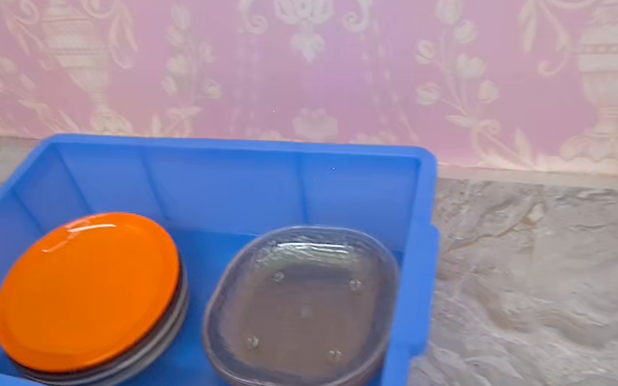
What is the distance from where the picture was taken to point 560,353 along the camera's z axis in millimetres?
365

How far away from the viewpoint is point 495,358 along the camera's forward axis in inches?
14.50

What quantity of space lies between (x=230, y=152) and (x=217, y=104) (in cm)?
17.9

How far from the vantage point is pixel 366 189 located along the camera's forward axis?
16.11 inches

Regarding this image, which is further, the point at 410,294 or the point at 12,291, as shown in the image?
the point at 12,291

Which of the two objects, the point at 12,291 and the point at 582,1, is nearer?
the point at 12,291

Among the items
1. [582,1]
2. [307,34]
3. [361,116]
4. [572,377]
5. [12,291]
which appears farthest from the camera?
[361,116]

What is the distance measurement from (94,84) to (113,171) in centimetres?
20.1

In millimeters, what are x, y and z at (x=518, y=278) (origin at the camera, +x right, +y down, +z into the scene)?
(174, 70, 423)

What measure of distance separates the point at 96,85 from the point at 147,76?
7.9 centimetres

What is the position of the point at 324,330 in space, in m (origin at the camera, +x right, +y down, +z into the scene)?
(0.012, 0.100, 0.374)

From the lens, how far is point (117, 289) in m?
0.414

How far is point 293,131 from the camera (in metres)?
0.577

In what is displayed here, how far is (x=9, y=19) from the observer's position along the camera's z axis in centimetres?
59.7

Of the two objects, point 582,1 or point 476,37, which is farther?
point 476,37

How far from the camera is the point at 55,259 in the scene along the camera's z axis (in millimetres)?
432

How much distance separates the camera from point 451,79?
496 mm

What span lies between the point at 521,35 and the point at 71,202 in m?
0.437

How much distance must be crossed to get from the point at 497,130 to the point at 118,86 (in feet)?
1.404

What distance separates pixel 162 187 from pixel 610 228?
1.315 feet

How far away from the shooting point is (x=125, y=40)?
571 mm

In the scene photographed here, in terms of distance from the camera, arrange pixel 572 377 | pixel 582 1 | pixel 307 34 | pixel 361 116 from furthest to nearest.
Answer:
pixel 361 116
pixel 307 34
pixel 582 1
pixel 572 377

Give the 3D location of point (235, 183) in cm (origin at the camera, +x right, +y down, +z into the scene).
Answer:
(-6.5, -0.5, 43.8)
